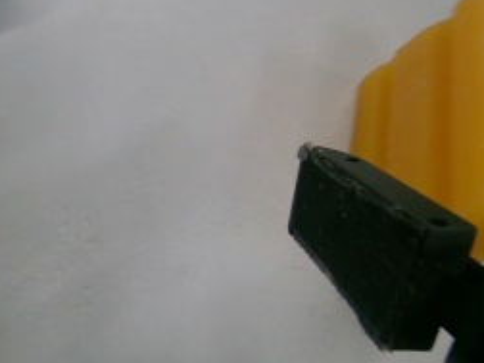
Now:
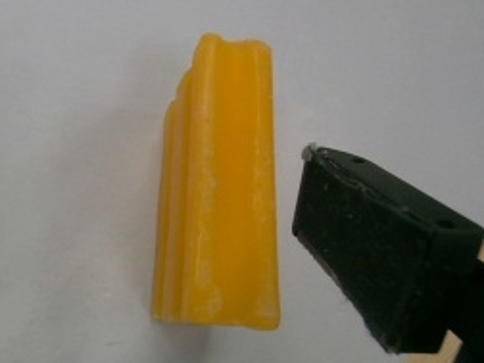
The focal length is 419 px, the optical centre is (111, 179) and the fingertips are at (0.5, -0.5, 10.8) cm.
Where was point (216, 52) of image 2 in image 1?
out of view
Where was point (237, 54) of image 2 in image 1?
out of view
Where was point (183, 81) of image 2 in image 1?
[423, 35]
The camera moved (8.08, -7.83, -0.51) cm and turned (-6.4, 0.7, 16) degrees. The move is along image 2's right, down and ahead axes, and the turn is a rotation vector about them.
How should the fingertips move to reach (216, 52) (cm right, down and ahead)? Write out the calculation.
Same point in image 1: out of view, so can't triangulate
Estimated depth ≈ 15.8 cm
Right of the camera = (x - centre x) * depth / focal length = (216 - 111) * 15.8 / 419 = 4.0 cm
Down from the camera = (y - centre y) * depth / focal length = (52 - 179) * 15.8 / 419 = -4.8 cm
From the fingertips = (right, down, depth) - fingertips = (4.0, -4.8, 15.8) - (0.5, -0.5, 10.8) = (3.5, -4.3, 5.0) cm
Between the fingers? no
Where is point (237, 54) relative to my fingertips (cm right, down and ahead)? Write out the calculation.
Same point in image 1: out of view, so can't triangulate
Estimated depth ≈ 15.8 cm
Right of the camera = (x - centre x) * depth / focal length = (237 - 111) * 15.8 / 419 = 4.8 cm
Down from the camera = (y - centre y) * depth / focal length = (54 - 179) * 15.8 / 419 = -4.7 cm
From the fingertips = (right, down, depth) - fingertips = (4.8, -4.7, 15.8) - (0.5, -0.5, 10.8) = (4.3, -4.2, 5.0) cm
Between the fingers? no
